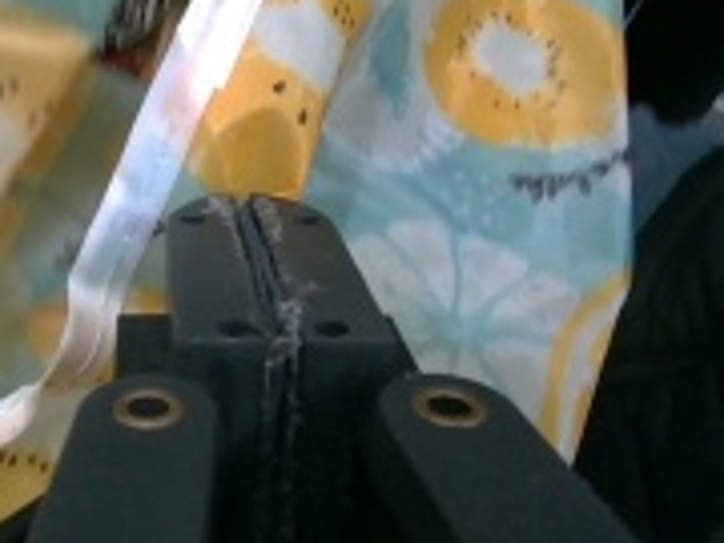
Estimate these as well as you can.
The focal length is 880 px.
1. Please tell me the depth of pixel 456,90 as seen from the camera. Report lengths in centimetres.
17.4 centimetres
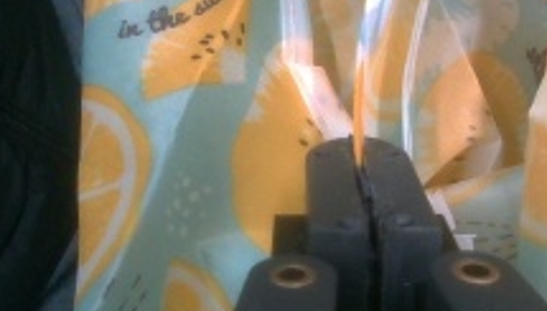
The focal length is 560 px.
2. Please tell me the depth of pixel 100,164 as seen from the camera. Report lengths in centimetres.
11.2 centimetres
